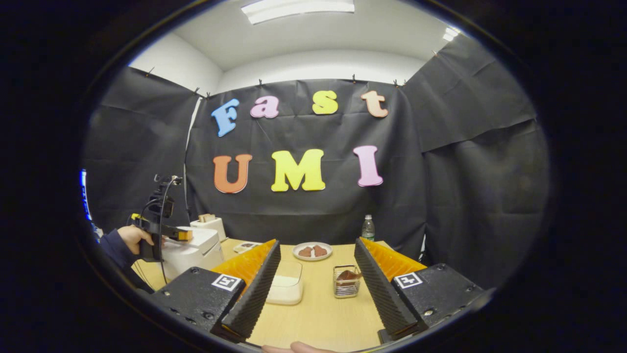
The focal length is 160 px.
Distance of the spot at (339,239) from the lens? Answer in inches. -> 37.0 in.
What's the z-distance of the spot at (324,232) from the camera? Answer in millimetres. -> 947 mm.
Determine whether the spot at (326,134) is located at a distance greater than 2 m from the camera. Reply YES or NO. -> NO.
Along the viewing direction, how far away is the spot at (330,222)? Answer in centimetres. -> 95.2 cm.
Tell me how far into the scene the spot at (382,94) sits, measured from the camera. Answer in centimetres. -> 104.7 cm.
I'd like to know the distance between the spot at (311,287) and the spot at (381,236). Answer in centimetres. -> 70.7 cm.
